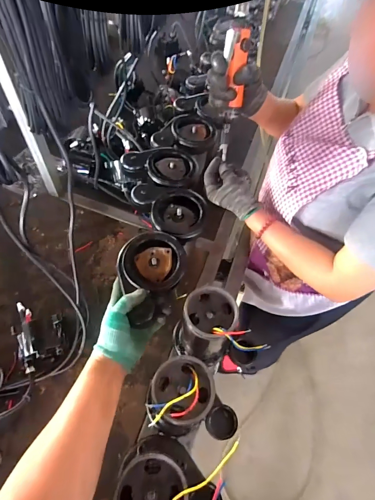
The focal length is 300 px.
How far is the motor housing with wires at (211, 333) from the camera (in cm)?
56.6
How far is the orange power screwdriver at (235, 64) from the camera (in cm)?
54.0
